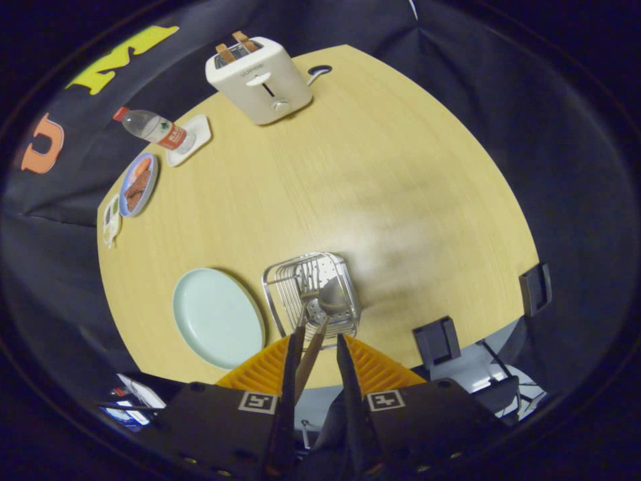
Give me the range from the camera to the surface at 199,359. Measure in centimeters. Return JSON.
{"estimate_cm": 32.0}
Which of these two is further from the camera: the surface at 476,361, the desk at 351,174? Return JSON.
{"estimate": "surface at 476,361"}
what is distance of the empty plate at 214,317 to the camera
Measure in centimeters. Return JSON.
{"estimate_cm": 31.4}
The surface at 325,139 or the surface at 210,125, which one's closer? Return JSON.
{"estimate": "surface at 325,139"}
Check: the surface at 288,306 nearer than 61 centimeters to camera? Return JSON.
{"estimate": true}
Depth estimate for the surface at 376,131, please. Measure in centimeters. Return JSON.
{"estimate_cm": 29.3}
